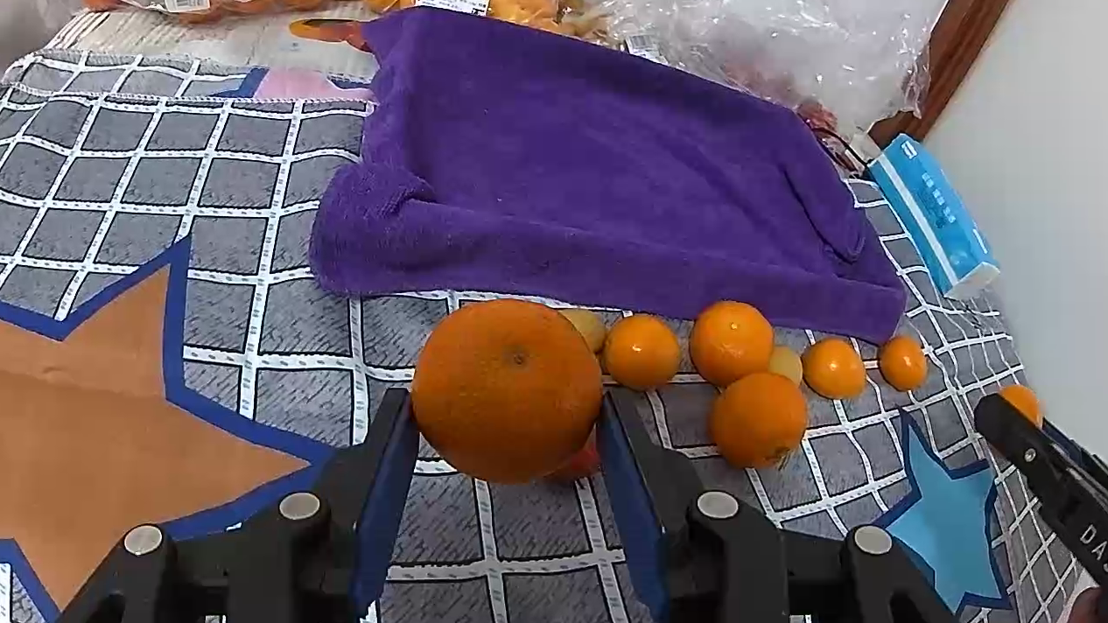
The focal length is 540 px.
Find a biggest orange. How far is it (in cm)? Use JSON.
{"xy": [508, 383], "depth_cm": 10.1}
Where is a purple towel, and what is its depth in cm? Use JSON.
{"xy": [522, 162], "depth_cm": 29.9}
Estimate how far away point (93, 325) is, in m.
0.162
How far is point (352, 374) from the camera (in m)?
0.187
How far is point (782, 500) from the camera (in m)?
0.201
